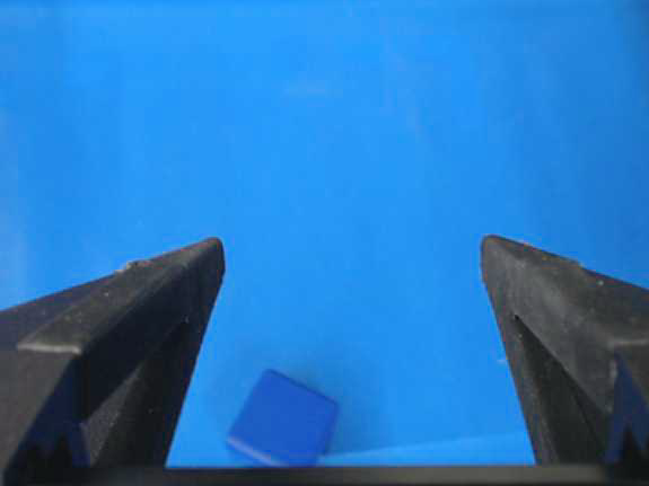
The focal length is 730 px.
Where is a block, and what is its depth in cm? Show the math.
Location: (283, 433)
Edges: (244, 405), (328, 446)
Size in pixels = √((328 - 244)² + (446 - 405)²) = 93 px
Real size ≈ 4.5 cm
Distance = focal length · real size / size in pixels = 730 · 4.5 / 93 = 35.3 cm
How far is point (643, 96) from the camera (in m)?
0.47
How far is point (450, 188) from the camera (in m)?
0.44
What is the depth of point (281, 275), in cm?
41.1
